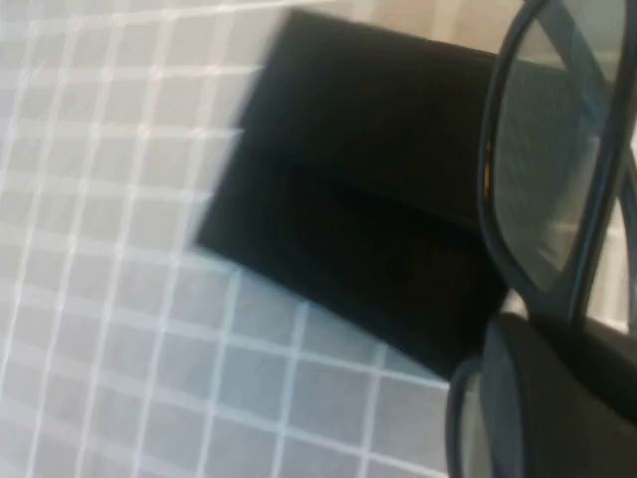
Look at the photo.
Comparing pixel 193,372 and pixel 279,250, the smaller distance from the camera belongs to pixel 279,250.
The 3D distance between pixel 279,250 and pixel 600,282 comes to 140 mm.
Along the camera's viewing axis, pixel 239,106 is 355 mm out.
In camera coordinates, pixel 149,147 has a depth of 388 mm.
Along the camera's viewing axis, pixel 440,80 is 257 mm out.
